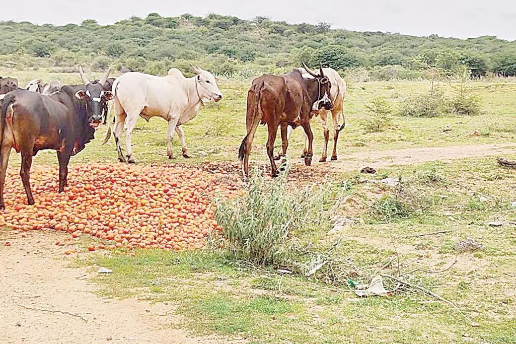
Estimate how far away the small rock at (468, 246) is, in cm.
713.3
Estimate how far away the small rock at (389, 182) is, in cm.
1040.6
